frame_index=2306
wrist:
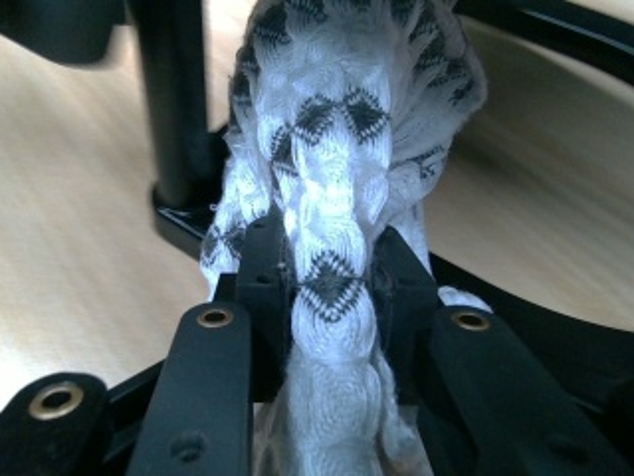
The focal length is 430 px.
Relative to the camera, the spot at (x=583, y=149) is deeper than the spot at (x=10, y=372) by 9.3 centimetres.
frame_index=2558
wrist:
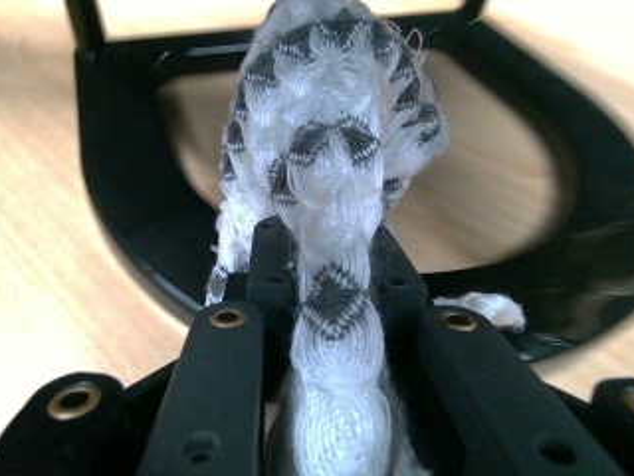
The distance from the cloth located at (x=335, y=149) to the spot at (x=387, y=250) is 2.4 centimetres.
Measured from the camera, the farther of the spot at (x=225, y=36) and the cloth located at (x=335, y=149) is the spot at (x=225, y=36).
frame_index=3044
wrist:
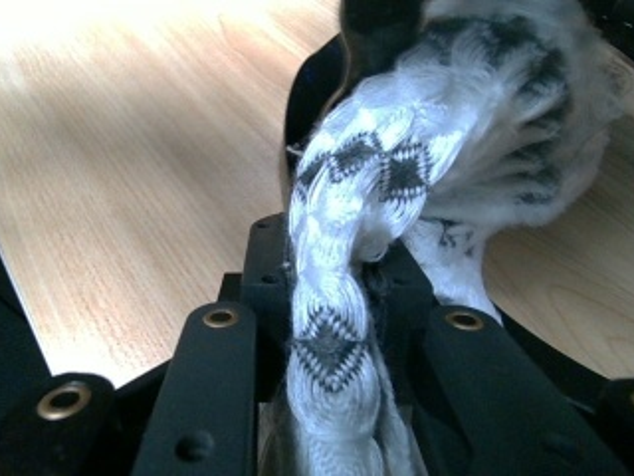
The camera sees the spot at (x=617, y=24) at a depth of 25.1 centimetres.
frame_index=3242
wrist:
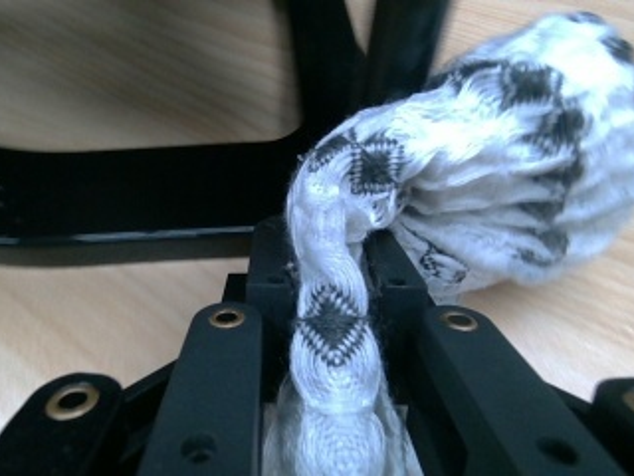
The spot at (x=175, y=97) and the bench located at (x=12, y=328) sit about 10.5 centimetres from each other.
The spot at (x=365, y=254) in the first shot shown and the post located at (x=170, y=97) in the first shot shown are 5.4 centimetres apart.
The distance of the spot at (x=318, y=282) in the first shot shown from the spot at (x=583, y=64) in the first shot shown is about 24.2 centimetres.
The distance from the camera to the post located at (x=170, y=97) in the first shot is 9.2 centimetres.
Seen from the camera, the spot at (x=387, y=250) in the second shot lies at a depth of 9.2 centimetres.
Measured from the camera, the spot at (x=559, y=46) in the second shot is 31.1 centimetres away.
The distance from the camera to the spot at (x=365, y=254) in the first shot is 7.9 centimetres.
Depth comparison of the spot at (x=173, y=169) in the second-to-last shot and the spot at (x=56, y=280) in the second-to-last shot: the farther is the spot at (x=173, y=169) in the second-to-last shot.
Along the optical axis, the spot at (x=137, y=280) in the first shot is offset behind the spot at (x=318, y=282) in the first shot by 4.9 centimetres.
